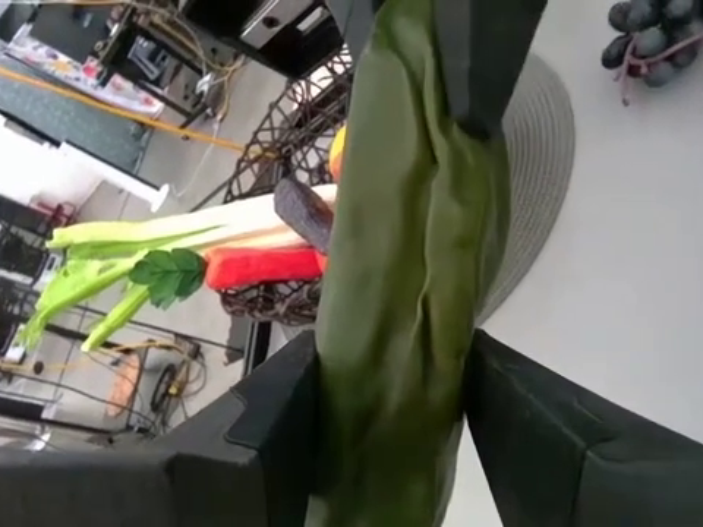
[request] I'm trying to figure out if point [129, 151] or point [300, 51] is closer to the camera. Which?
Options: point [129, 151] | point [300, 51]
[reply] point [300, 51]
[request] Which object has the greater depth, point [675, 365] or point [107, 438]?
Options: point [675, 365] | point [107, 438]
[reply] point [107, 438]
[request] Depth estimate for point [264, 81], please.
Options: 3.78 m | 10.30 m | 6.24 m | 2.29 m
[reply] 3.78 m
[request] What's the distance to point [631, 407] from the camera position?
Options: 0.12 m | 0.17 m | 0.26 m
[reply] 0.26 m
